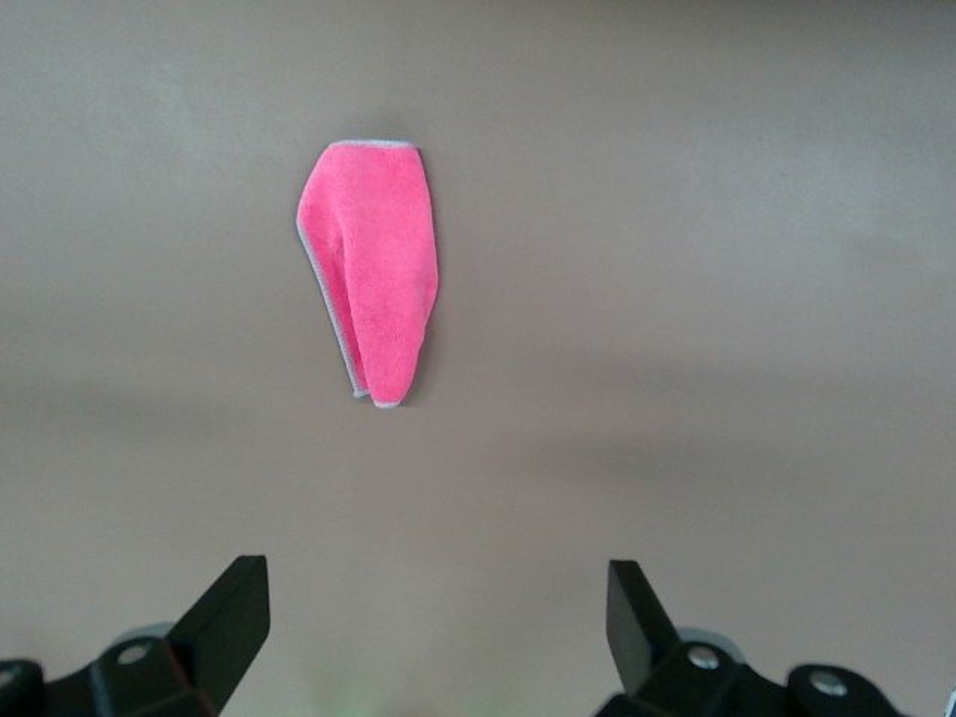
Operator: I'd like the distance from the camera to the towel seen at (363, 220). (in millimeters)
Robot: 522mm.
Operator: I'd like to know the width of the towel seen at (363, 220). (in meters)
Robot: 0.11m.
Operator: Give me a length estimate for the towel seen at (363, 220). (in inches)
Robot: 10in.
